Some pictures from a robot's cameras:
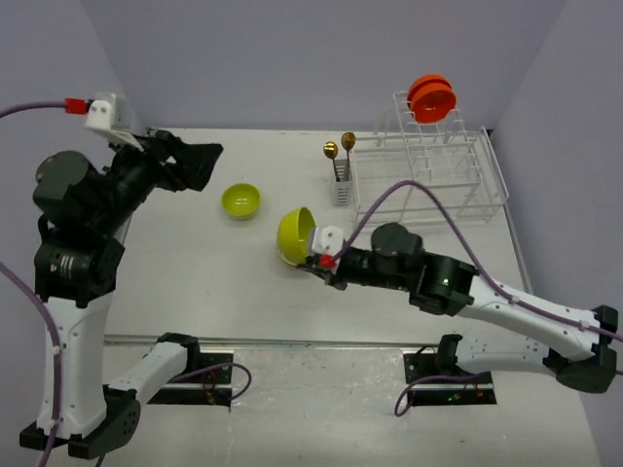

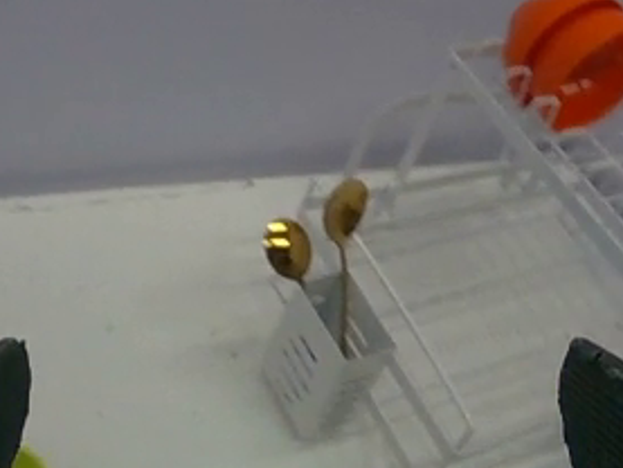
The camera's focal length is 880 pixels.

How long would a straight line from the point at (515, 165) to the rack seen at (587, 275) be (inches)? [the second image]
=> 6.1
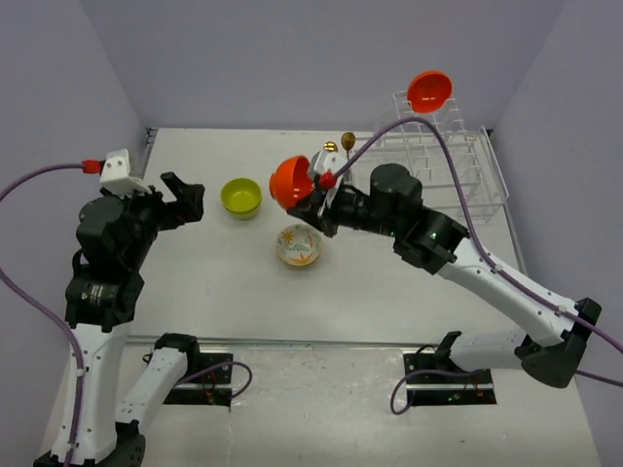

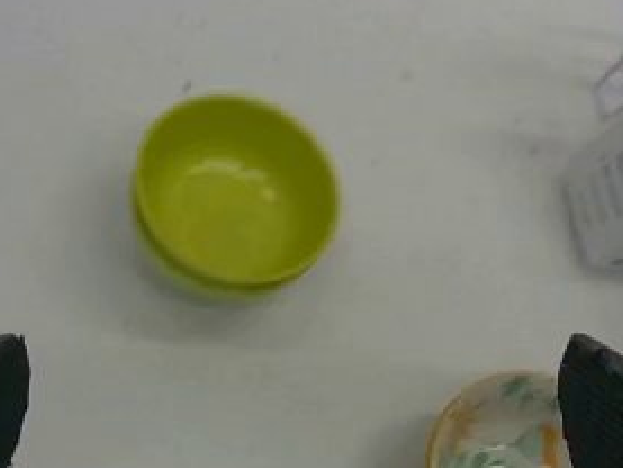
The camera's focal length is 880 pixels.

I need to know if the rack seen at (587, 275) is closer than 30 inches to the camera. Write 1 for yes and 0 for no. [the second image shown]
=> 0
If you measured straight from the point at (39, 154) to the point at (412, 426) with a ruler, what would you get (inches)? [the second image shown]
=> 16.5
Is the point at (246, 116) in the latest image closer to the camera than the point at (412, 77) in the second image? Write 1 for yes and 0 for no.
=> 1
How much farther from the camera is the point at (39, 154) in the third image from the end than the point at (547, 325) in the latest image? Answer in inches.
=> 9.1
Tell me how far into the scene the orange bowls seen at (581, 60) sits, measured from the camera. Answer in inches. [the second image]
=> 26.2
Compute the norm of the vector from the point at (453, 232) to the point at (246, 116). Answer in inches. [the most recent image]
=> 6.8
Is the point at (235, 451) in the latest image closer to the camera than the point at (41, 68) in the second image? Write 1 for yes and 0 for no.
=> 1
